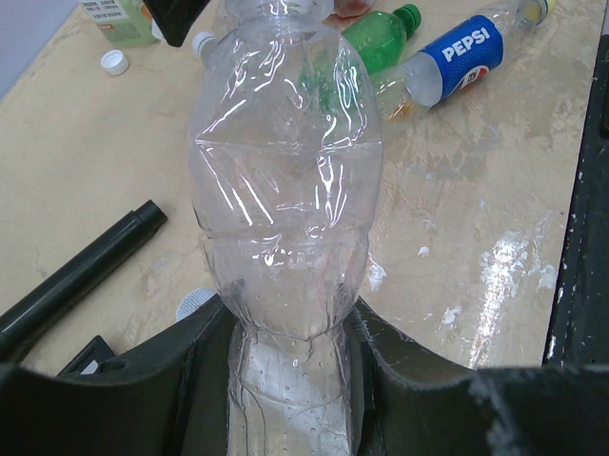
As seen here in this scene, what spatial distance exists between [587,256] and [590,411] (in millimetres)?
336

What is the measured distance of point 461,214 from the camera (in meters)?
0.335

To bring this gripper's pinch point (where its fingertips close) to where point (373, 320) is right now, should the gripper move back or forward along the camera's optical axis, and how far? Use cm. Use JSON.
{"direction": "back", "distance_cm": 4.6}

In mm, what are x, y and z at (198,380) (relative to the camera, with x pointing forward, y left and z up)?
(90, 27, -36)

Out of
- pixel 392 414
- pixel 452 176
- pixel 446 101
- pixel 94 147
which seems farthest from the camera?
pixel 94 147

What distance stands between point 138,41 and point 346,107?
506mm

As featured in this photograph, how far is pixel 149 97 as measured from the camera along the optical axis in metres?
0.460

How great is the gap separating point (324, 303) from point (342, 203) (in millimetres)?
26

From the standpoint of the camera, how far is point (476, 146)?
0.358m

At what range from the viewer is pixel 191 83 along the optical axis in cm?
45.6

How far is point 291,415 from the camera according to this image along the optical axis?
3.75 inches

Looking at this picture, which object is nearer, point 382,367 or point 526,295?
point 382,367

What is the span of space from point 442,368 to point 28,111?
609 millimetres

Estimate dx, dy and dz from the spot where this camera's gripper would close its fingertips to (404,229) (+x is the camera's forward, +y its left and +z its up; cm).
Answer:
(19.0, -9.4, 2.6)

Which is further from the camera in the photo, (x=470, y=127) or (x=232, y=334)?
(x=470, y=127)

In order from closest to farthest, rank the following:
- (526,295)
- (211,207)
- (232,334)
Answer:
(211,207) → (232,334) → (526,295)

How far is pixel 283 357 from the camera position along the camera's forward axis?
95 mm

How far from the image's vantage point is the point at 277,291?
0.092m

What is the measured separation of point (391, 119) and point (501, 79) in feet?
0.424

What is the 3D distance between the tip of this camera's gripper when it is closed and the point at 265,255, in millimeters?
61

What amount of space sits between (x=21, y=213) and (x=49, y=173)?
0.056m

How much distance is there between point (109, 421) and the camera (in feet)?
0.167

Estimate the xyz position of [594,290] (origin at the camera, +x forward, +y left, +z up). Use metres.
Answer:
(0.289, -0.223, -0.047)

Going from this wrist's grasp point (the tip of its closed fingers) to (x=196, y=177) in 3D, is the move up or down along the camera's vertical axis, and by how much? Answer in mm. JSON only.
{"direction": "up", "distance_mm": 38}

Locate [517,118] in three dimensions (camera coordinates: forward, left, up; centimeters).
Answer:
(36.3, -20.4, 11.2)

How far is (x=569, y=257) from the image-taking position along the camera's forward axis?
30.3cm

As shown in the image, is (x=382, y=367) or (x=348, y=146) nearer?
(x=382, y=367)
